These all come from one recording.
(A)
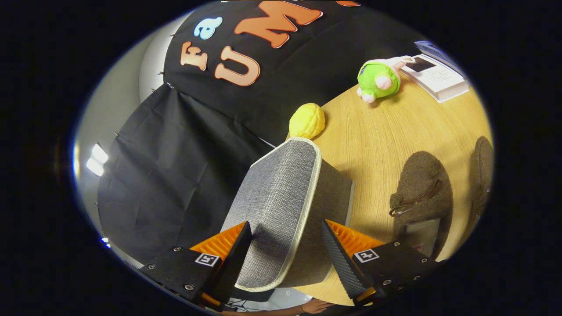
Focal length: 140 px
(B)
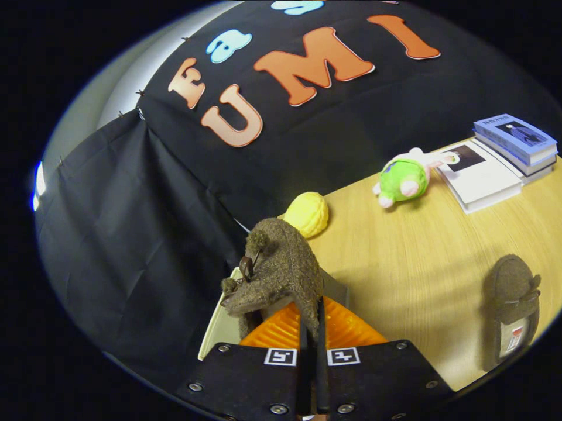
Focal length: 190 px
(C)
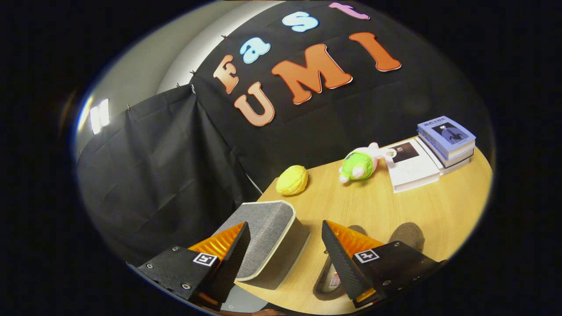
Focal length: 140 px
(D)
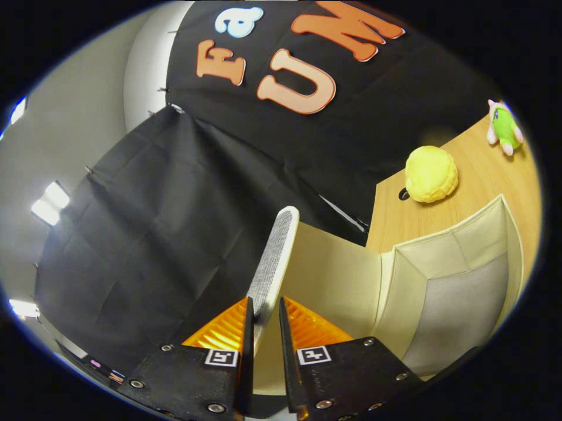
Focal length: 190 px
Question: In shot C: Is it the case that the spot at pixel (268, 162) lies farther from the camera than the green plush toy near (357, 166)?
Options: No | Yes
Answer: Yes

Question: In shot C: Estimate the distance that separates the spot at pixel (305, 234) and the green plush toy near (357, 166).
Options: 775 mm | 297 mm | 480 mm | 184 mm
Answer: 297 mm

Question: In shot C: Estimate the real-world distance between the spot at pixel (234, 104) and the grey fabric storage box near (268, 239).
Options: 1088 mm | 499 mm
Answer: 1088 mm

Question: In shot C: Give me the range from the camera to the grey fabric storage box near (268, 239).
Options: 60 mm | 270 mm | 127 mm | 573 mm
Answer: 270 mm

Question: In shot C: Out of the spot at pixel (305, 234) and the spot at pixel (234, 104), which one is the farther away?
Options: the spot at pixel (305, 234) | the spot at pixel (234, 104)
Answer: the spot at pixel (234, 104)

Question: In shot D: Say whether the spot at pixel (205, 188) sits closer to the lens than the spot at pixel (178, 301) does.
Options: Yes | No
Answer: No

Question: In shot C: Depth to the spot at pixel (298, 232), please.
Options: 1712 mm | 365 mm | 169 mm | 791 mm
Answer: 365 mm

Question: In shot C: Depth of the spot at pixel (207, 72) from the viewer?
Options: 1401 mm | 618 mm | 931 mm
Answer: 931 mm

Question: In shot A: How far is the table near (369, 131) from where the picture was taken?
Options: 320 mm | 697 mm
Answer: 320 mm

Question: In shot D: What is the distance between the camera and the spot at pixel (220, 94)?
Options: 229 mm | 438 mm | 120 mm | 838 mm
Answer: 838 mm

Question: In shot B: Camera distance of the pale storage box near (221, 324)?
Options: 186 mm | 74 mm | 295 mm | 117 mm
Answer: 295 mm

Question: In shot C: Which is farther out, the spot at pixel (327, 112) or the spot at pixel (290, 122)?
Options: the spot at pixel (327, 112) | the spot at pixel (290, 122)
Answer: the spot at pixel (290, 122)

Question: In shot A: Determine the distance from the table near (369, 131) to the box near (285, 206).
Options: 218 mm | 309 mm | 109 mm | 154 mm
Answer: 309 mm

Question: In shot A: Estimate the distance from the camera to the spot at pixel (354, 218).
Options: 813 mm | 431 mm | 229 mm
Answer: 229 mm

